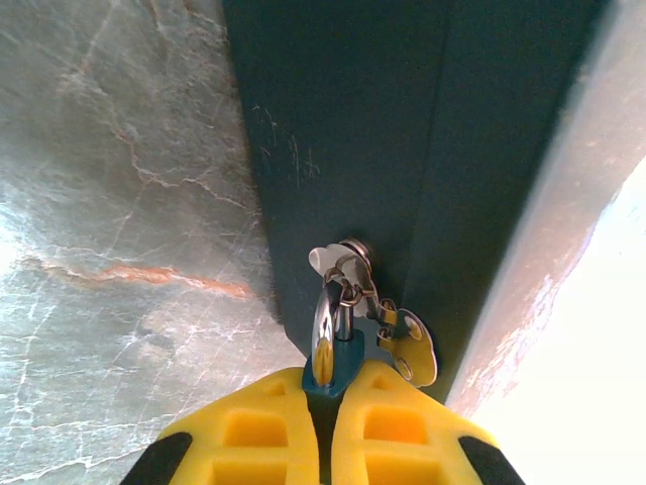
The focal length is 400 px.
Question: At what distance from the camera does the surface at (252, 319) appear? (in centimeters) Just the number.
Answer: 15.7

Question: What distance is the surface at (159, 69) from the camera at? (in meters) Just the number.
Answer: 0.085

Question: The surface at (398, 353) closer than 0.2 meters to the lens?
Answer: yes

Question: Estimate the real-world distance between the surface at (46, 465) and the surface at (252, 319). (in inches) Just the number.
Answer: 3.3

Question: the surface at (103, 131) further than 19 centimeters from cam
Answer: no

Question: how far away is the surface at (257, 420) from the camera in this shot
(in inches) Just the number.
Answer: 2.8

